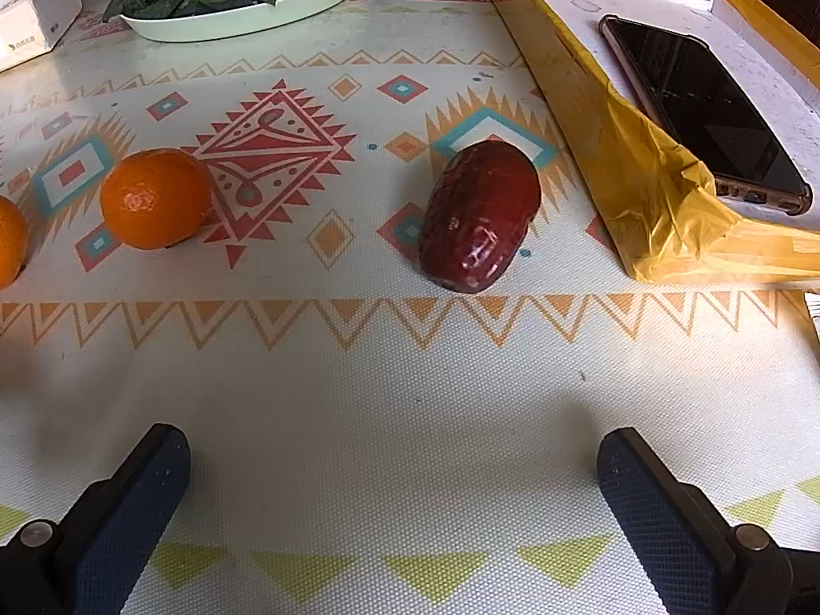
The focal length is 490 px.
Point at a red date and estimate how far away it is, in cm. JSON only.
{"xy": [479, 226], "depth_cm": 12.4}
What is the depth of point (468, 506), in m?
0.106
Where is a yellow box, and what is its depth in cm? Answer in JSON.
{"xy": [657, 186], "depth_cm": 12.1}
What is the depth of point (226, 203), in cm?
16.4
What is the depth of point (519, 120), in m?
0.194
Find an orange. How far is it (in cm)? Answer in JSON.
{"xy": [154, 198], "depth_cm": 13.0}
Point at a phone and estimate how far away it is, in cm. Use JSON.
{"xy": [704, 115], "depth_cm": 18.4}
